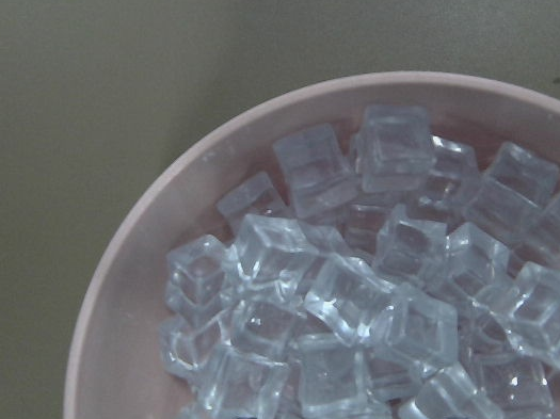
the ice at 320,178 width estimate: 0.9 inches
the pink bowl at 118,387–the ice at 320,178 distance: 3.9 inches
